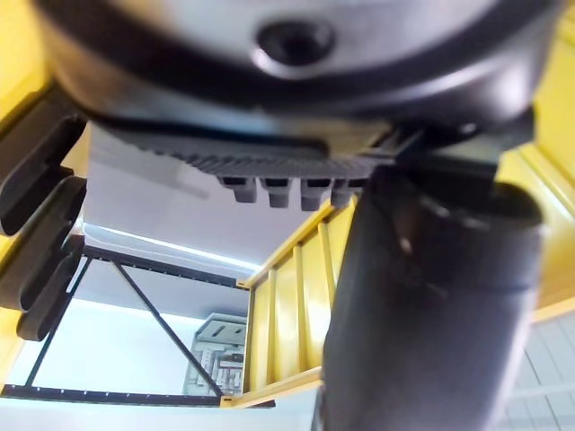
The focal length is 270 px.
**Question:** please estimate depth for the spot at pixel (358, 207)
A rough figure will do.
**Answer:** Approximately 61 mm

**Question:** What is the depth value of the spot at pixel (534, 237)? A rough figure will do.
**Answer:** Approximately 42 mm

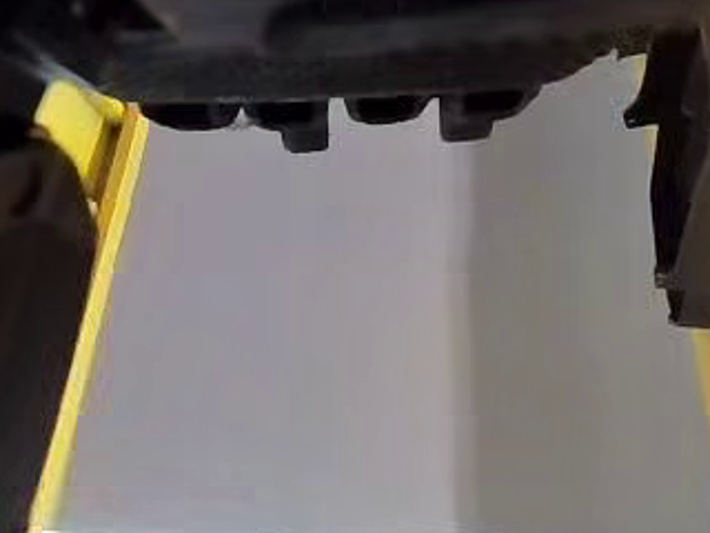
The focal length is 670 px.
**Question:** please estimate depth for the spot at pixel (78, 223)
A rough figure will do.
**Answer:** Approximately 72 mm

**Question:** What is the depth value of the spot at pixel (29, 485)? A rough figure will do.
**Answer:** Approximately 77 mm

